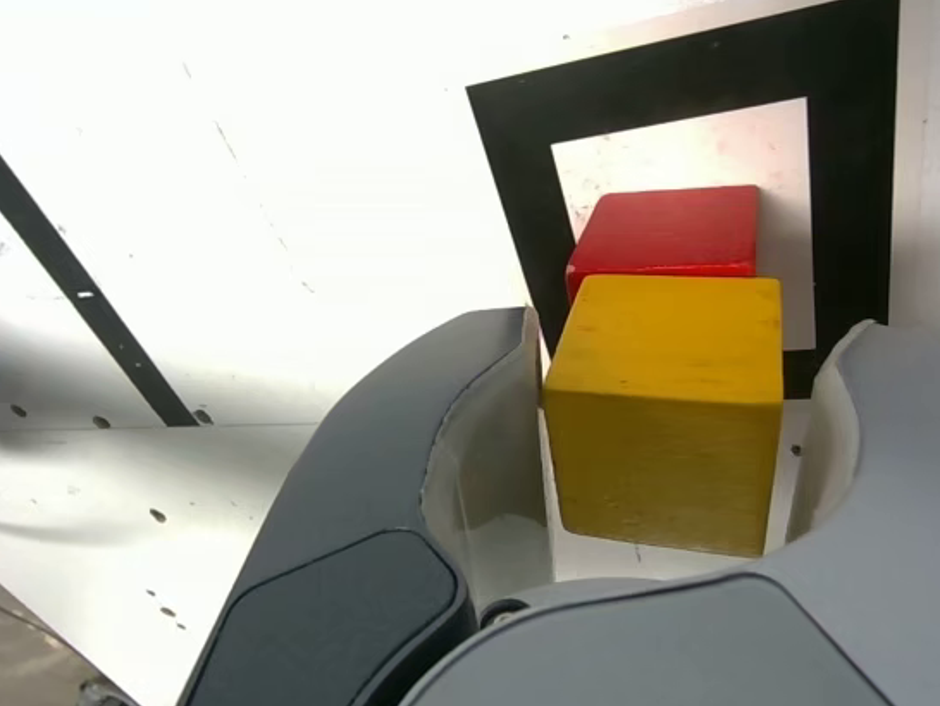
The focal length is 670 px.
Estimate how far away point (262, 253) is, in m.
0.22
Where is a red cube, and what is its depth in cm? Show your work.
Position in the image: (672, 231)
Endpoints: (575, 248), (758, 225)
Size in the image = sqrt((758 - 575)^2 + (248 - 225)^2) = 184 px
Physical size ≈ 4.1 cm
Distance from the camera = focal length * physical size / size in the image = 670 * 4.1 / 184 = 14.9 cm
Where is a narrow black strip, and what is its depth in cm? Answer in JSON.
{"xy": [71, 271], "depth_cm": 25.1}
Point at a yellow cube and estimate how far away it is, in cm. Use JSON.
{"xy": [665, 408], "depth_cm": 11.1}
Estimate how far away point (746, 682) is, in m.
0.05
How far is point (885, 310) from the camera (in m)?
0.18
